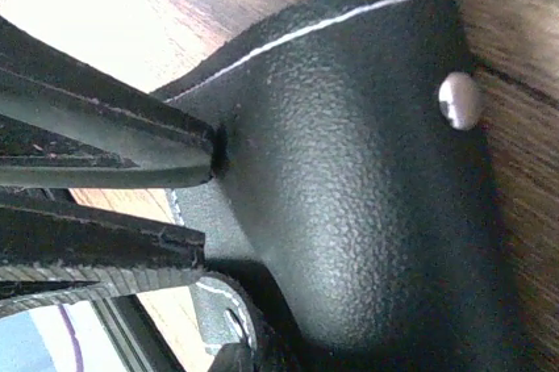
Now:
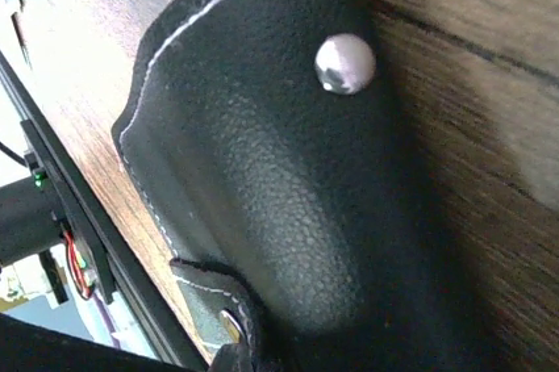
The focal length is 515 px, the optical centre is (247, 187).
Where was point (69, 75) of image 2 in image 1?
hidden
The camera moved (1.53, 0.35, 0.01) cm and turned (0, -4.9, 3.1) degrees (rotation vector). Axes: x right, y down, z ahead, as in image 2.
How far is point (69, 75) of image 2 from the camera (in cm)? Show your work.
Same point in image 1: hidden, so can't triangulate
Estimated depth ≈ 24.9 cm
